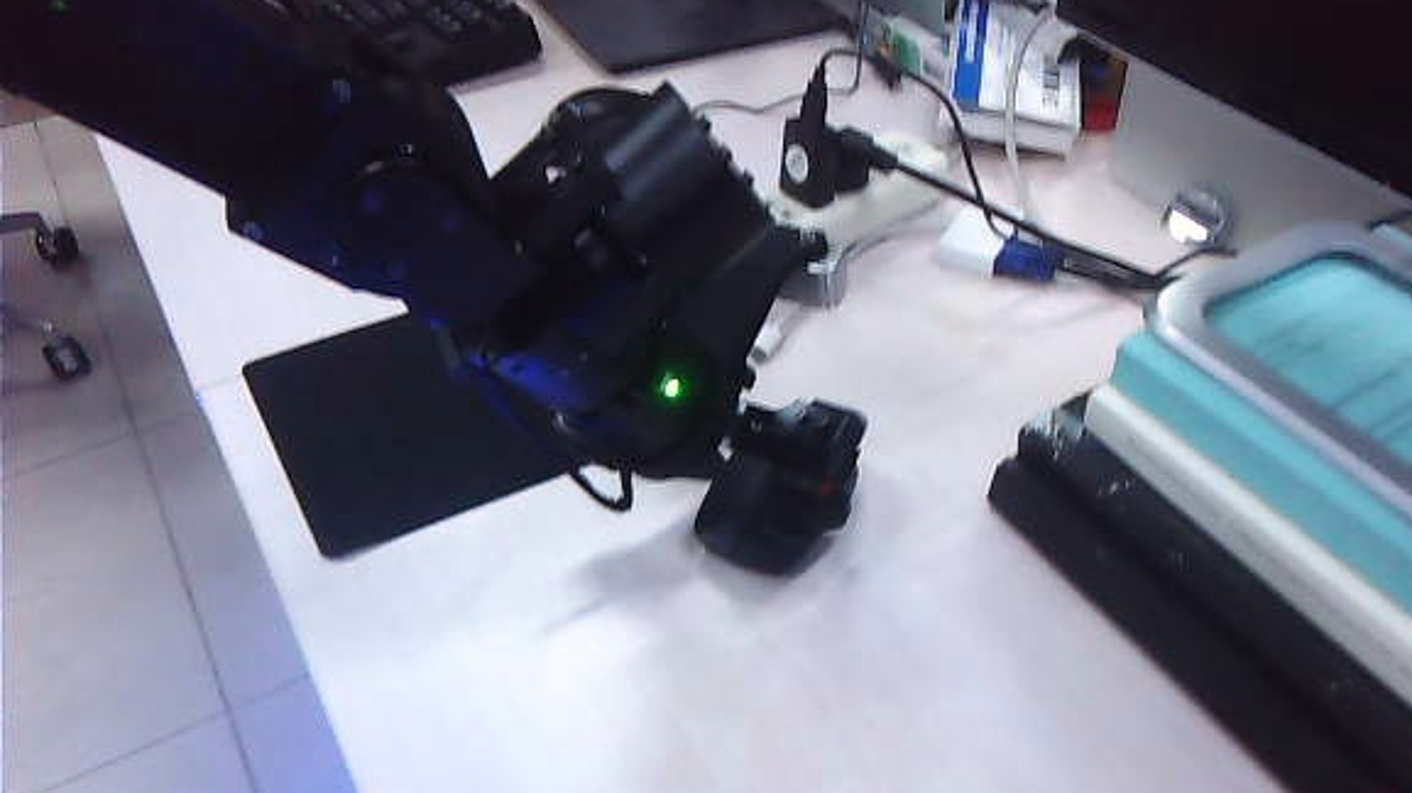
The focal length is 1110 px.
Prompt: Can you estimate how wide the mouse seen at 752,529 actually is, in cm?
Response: about 6.2 cm

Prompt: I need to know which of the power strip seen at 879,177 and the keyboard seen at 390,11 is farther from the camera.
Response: the keyboard

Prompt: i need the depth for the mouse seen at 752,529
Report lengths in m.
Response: about 0.505 m

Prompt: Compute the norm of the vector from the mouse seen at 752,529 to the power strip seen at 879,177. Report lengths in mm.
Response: about 326 mm

